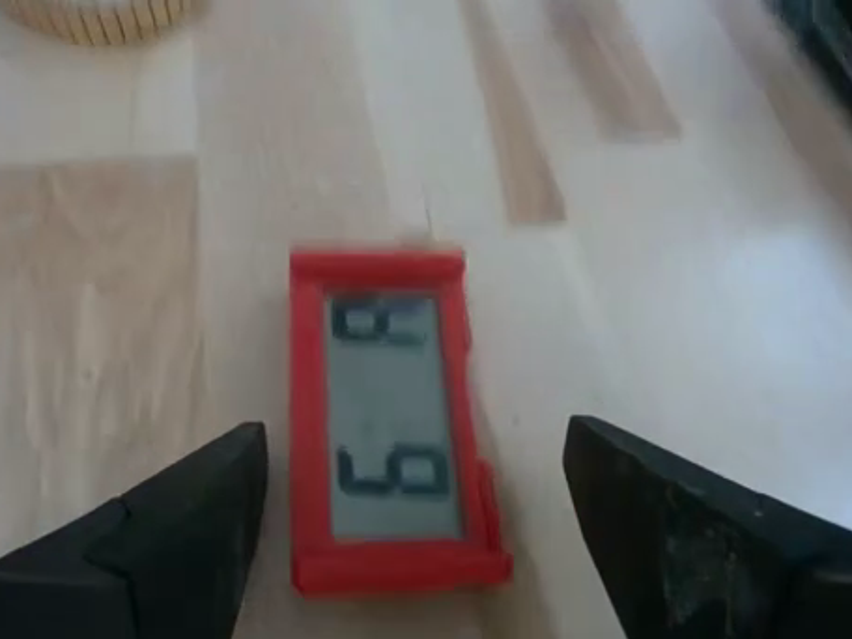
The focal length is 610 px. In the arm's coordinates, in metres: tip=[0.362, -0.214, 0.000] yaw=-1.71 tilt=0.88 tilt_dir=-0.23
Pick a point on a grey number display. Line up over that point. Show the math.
Grey number display: pixel (393, 445)
Where the gripper would land: (424, 447)
Offset right in the image: about -0.006 m
Offset up in the image: about -0.001 m
Image right, in the arm's axes = (cos(yaw), sin(yaw)) = (cos(-1.71), sin(-1.71)) = (-0.139, -0.990)
Image up, in the arm's axes = (-sin(yaw), cos(yaw)) = (0.990, -0.139)
Move = offset right * image right + offset up * image up = -0.006 * (-0.139, -0.990) + (-0.001) * (0.990, -0.139) = (0.000, 0.006) m
New position = tip + move = (0.362, -0.214) + (0.000, 0.006) = (0.362, -0.208) m
Distance to move = sqrt(0.000^2 + 0.006^2) = 0.006 m
Lined up before the move (within 0.02 m)? 0.006 < 0.02, so yes
